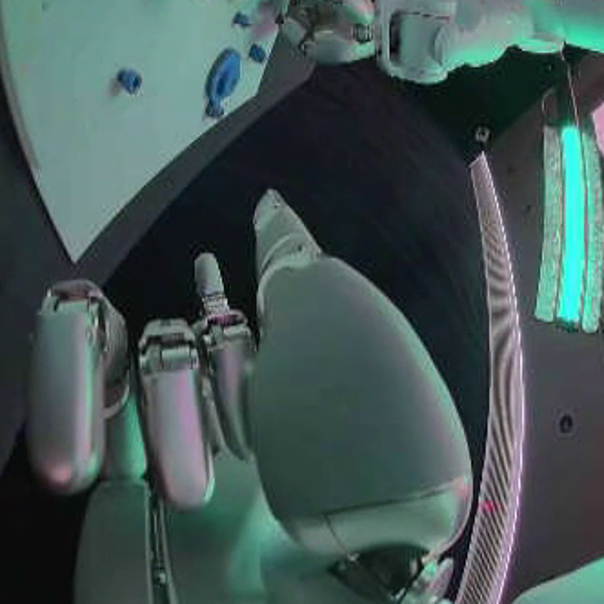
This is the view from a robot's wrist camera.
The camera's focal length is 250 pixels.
depth from camera for the spot at pixel (355, 108)
Use meters. No need to be exact.
Answer:
1.5 metres.
Report the depth value at the spot at pixel (495, 210). Use meters. No need to be exact.
Answer:
1.9 metres.
What distance separates the spot at pixel (310, 124) from the camera, in meters? No need to be exact.
Answer:
1.2 metres.
What is the distance between the spot at pixel (210, 139) and the spot at pixel (310, 124), measured point to point, in meters? No need to be exact.
Answer:
1.0 metres.
Which object has the greater depth, the spot at pixel (373, 86) or the spot at pixel (210, 139)?
Answer:
The spot at pixel (373, 86).
Does the gap between the lens and the spot at pixel (472, 235) exceed 1 metre?
Answer:
Yes.
How far is the spot at pixel (357, 213) from me, looking through this camera, in meters? No need to be exact.
Answer:
1.1 metres.
